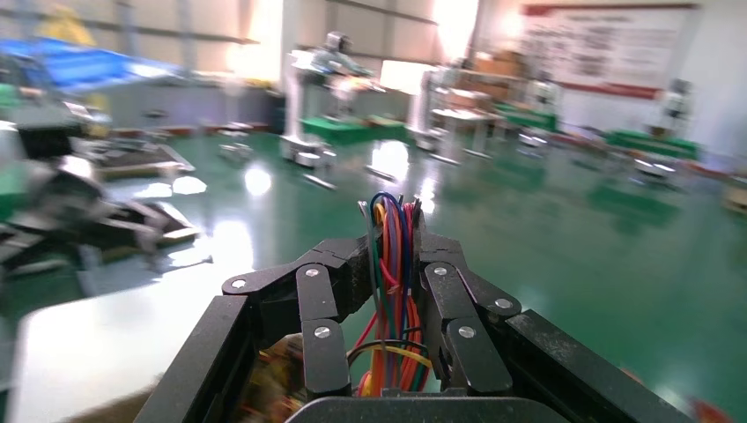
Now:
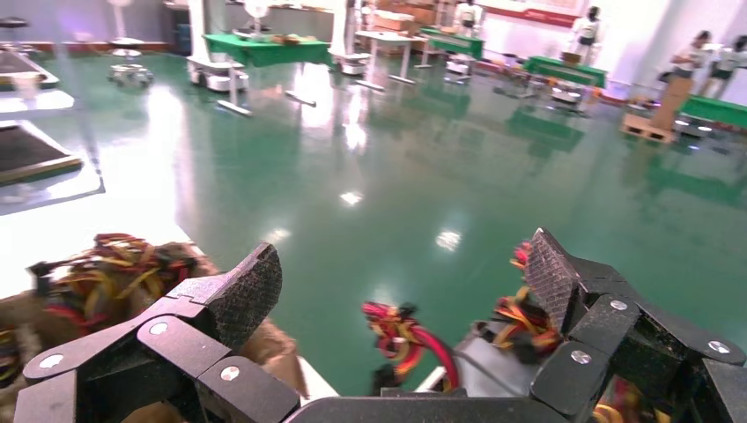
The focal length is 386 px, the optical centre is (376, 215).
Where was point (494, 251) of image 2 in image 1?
[579, 336]
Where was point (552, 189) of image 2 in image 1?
[644, 270]
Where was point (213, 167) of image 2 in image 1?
[299, 237]
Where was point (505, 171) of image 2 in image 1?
[588, 248]
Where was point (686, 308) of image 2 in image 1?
out of view
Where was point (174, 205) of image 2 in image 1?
hidden
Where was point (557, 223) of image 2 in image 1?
[651, 308]
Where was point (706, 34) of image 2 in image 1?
out of view
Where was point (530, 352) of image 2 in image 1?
out of view
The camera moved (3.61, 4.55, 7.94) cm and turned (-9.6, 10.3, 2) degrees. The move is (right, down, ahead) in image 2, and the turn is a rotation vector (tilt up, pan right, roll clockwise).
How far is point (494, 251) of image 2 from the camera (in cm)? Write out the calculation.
Match in image 1: (579, 336)
Lens distortion: small
Without the rotation = (579, 336) rotated by (9.6, -10.3, -2) degrees = (495, 257)
Parallax in y = 257 - 251 = 6 px, too small to triangulate
Depth by eye ≈ 217.8 cm
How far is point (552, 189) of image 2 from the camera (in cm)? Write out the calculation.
Match in image 1: (644, 270)
Lens distortion: small
Without the rotation = (644, 270) rotated by (9.6, -10.3, -2) degrees = (551, 195)
Parallax in y = 195 - 189 = 6 px, too small to triangulate
Depth by eye ≈ 294.5 cm
